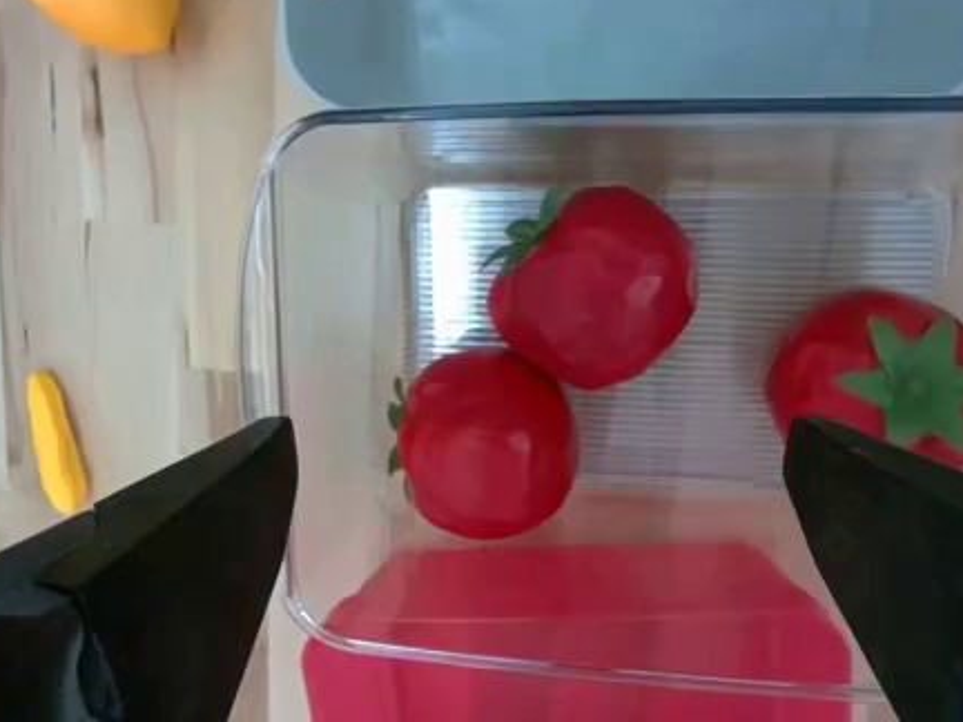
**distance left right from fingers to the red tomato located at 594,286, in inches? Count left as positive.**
-1.0

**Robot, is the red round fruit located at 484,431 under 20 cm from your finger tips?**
yes

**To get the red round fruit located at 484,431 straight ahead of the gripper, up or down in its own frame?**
down

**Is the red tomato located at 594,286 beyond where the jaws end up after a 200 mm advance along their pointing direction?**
no

